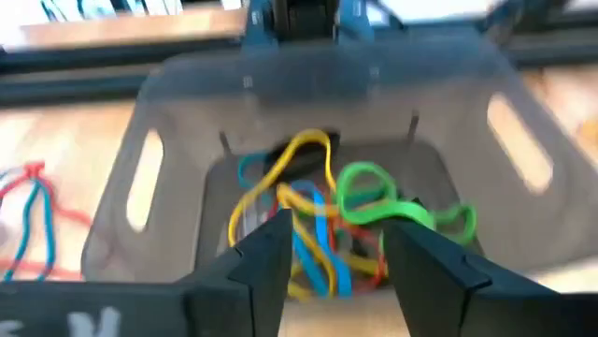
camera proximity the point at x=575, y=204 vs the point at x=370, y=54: the point at x=575, y=204
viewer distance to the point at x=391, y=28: 11 inches
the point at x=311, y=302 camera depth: 7 inches
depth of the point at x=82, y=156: 10 inches
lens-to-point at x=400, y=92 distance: 8 inches
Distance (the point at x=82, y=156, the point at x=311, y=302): 8 inches
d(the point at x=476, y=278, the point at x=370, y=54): 6 inches
